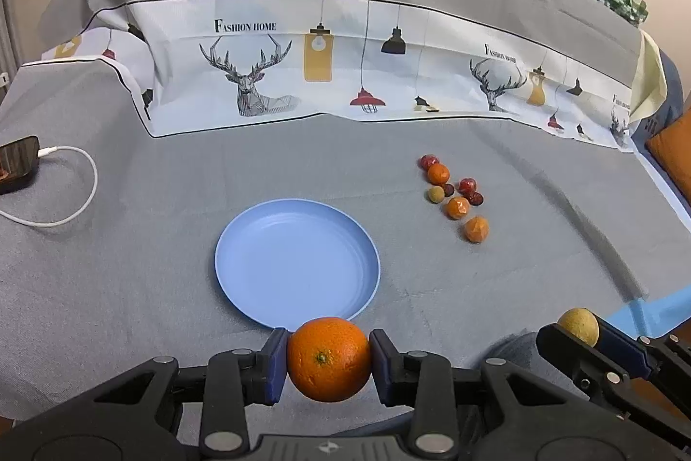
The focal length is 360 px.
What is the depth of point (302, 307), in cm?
40.5
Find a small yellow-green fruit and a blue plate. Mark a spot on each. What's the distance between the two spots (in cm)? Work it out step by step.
Small yellow-green fruit: pixel (579, 321), depth: about 14.9 cm
Blue plate: pixel (294, 262), depth: about 44.2 cm
Offset across the image: about 17.3 cm
Depth offset = 44.2 - 14.9 = 29.3 cm
Straight-line distance = sqrt(offset across the image^2 + depth offset^2) = sqrt(17.3^2 + 29.3^2) = 34.0 cm
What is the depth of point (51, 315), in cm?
23.8
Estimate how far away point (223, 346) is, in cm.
36.1
